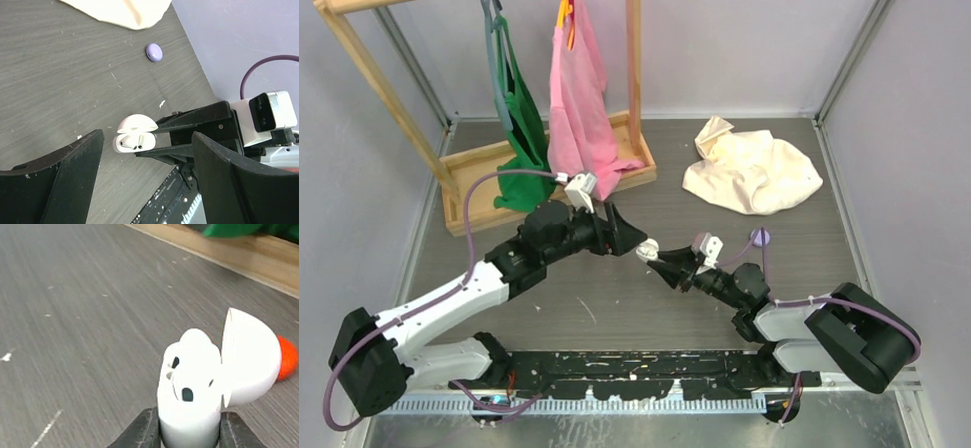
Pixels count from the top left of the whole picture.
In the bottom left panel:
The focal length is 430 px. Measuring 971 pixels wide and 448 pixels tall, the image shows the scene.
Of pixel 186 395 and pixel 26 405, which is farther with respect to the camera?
pixel 26 405

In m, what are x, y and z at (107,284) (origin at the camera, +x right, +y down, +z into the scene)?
(-0.047, -0.058, 0.501)

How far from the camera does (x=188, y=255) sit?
0.536 metres

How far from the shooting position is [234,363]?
0.128 m

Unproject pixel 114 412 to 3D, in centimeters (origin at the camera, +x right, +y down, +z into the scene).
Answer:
(-2.7, 6.3, 34.5)

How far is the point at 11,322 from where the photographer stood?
459 mm

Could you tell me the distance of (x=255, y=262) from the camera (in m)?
0.465

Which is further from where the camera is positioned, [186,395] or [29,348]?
[29,348]

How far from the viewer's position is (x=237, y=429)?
117 mm

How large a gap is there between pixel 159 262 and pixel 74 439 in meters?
0.275

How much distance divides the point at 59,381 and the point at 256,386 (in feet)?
0.919

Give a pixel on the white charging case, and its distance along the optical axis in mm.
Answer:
(207,388), 127 mm

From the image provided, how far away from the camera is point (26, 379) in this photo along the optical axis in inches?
15.25

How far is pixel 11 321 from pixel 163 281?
0.170m

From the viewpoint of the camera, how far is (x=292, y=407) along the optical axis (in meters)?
0.327

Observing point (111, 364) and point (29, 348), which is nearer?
point (111, 364)

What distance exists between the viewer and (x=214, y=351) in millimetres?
139

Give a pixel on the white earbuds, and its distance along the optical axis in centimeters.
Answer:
(184, 369), 13.3 centimeters

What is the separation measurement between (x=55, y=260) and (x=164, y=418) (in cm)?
46.4
